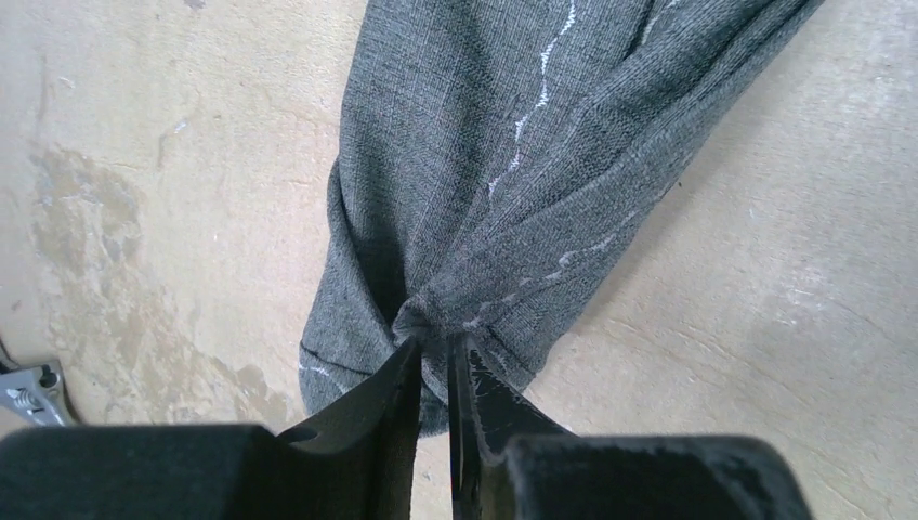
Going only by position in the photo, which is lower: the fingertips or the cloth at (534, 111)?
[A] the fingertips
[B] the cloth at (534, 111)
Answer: A
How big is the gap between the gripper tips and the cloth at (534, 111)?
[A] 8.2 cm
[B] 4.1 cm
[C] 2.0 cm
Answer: A
